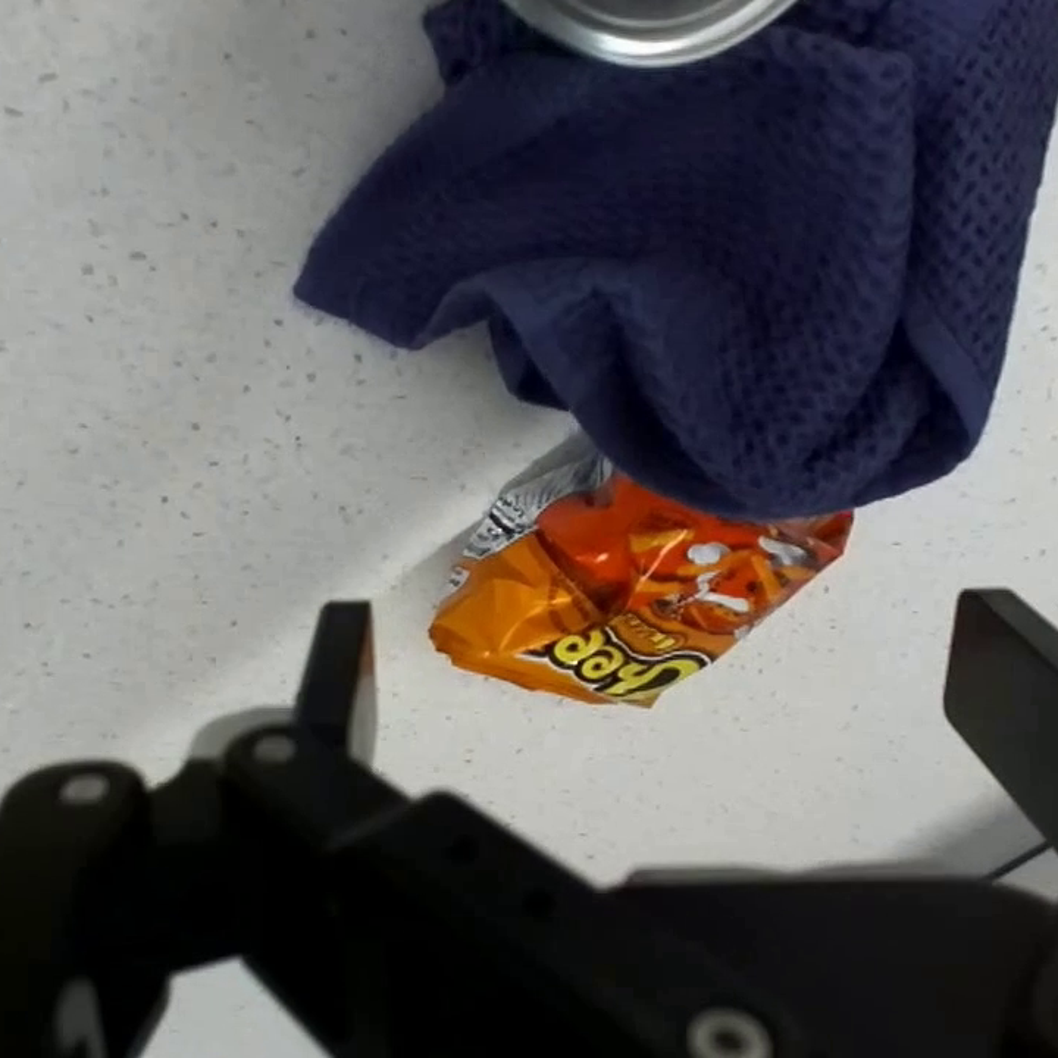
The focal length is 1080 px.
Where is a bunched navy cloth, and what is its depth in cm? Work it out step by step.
Position in the image: (731, 252)
Opposite edges: (304, 263), (1023, 263)
Span in pixels = 1023 − 304 = 719 px
Actual span ≈ 15.6 cm
Distance from the camera = focal length × actual span ÷ span in pixels = 1080 × 15.6 ÷ 719 = 23.4 cm
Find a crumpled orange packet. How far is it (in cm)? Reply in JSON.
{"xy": [637, 594], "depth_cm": 29.6}
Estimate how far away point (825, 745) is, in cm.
45.8
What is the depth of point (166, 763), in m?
0.364
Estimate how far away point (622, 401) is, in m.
0.234
